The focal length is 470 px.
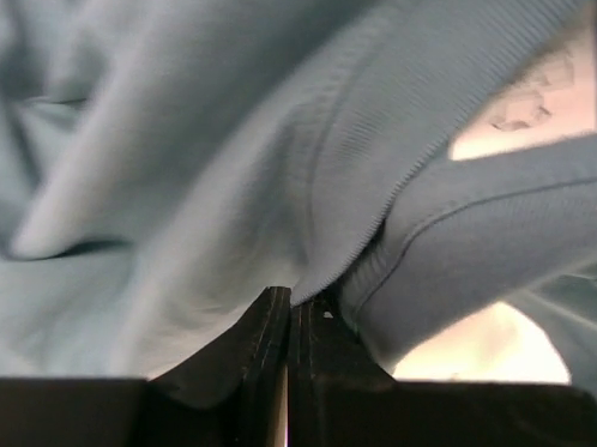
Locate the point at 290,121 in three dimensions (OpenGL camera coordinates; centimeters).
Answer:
(-0.2, 2.7, -12.8)

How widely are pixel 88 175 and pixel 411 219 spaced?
0.317ft

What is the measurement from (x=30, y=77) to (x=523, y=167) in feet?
0.618

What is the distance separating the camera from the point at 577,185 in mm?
101

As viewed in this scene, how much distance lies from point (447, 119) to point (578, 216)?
37mm

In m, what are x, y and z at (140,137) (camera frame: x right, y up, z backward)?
(-0.045, 0.025, -0.136)

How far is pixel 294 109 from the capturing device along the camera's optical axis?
127 mm

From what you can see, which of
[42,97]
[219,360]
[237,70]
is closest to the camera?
[219,360]

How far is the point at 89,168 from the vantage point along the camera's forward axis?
142mm

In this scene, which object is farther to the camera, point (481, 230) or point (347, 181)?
point (347, 181)

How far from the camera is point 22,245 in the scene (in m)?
0.161

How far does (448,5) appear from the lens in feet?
0.363

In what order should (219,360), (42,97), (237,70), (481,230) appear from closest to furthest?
1. (219,360)
2. (481,230)
3. (237,70)
4. (42,97)

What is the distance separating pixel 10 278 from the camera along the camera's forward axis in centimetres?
16.1

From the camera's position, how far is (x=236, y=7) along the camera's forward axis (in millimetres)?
116

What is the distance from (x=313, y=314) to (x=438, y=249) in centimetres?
3.4

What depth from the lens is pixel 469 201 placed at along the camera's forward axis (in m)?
0.107

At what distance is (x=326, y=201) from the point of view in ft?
0.433

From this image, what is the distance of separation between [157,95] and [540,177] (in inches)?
3.86

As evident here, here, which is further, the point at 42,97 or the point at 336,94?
the point at 42,97

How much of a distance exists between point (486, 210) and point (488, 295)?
21 millimetres

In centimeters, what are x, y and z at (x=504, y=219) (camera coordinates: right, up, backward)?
(4.7, 0.1, -10.5)

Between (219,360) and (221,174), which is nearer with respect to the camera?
(219,360)
